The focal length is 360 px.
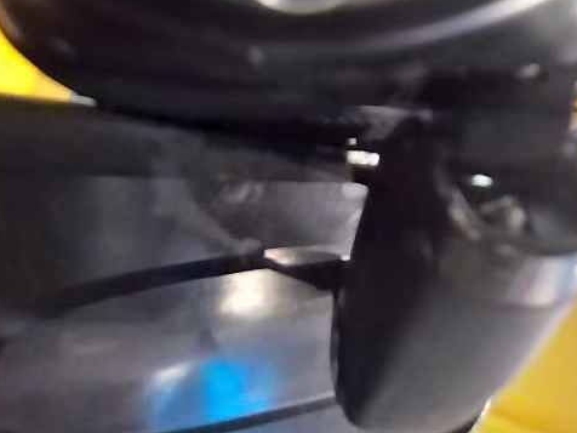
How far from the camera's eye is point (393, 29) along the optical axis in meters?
0.049

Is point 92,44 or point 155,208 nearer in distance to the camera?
point 92,44

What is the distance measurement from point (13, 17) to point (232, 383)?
0.096 m

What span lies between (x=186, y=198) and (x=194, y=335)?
0.042 m

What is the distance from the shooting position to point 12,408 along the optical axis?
0.297ft

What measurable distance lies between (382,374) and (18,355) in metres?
0.083

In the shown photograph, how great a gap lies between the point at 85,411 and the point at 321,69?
0.344ft

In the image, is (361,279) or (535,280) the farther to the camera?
(361,279)

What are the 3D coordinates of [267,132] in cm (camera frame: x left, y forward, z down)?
(0.4, 6.3, -1.4)

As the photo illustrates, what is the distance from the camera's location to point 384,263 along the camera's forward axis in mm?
60

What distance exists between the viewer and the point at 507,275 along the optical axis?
0.046m

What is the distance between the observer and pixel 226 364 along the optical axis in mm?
101

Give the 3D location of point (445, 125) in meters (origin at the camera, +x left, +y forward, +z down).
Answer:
(-0.023, 0.052, -0.013)

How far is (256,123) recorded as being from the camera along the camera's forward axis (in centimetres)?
5.9

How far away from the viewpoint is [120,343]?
0.095 m

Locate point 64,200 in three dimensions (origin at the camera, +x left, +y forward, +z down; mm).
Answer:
(40, 65, -3)

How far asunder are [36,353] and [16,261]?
0.031 m

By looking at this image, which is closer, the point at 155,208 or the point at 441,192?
the point at 441,192

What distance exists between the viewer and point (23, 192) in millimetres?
62

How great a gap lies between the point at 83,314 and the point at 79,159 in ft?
0.132

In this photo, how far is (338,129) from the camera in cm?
6.2
